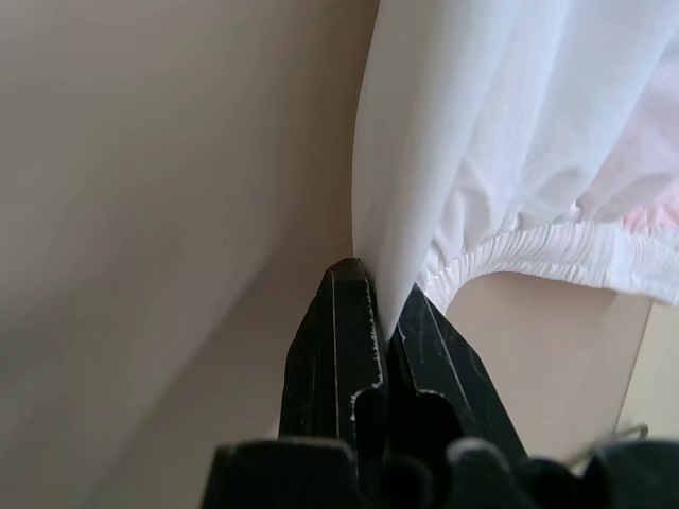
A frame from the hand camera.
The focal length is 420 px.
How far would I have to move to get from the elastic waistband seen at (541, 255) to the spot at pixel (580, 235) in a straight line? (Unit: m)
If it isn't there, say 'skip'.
0.017
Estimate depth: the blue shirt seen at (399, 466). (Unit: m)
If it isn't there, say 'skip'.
skip
